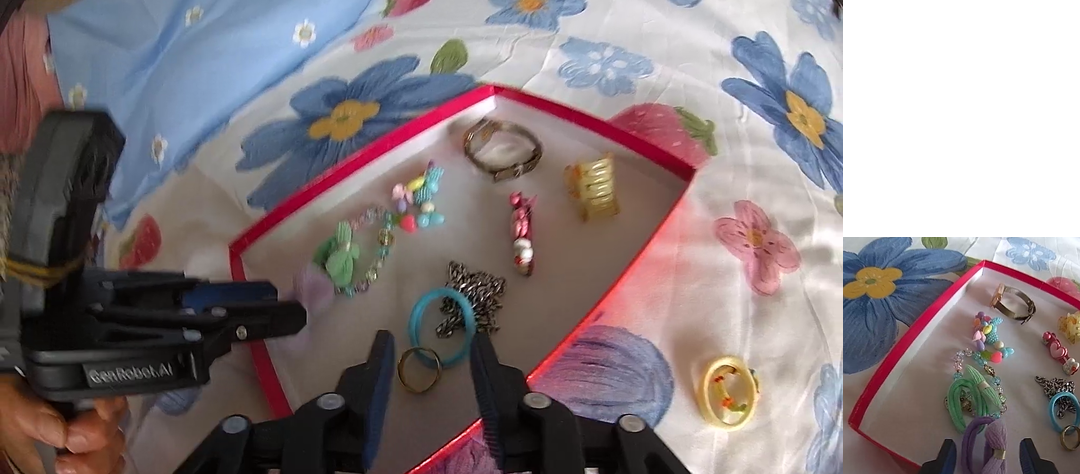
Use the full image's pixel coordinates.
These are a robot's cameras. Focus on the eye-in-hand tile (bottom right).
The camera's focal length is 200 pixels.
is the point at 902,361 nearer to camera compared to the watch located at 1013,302 Yes
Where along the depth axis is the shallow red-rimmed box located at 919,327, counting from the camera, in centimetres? Roughly 18.4 centimetres
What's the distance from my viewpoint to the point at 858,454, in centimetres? Roughly 11.9 centimetres
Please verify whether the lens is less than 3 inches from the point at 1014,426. No
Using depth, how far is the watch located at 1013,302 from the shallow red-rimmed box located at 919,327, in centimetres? Roughly 14.1 centimetres
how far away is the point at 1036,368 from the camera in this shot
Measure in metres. Roughly 0.198 metres
